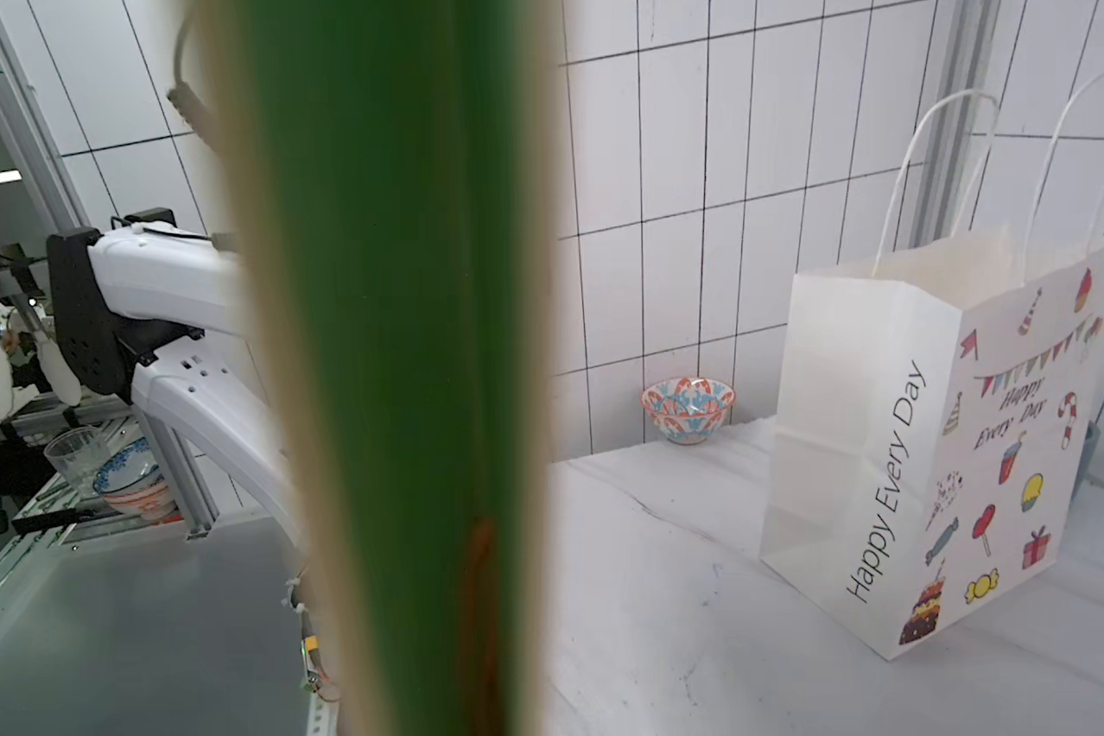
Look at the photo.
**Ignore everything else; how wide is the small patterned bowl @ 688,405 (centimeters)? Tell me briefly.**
Roughly 10.2 cm.

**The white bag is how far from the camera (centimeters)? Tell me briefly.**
It's 36.4 cm away.

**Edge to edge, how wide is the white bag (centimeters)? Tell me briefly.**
It measures about 23.9 cm.

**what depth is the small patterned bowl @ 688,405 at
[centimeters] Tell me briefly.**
It's roughly 75.6 cm from the lens.

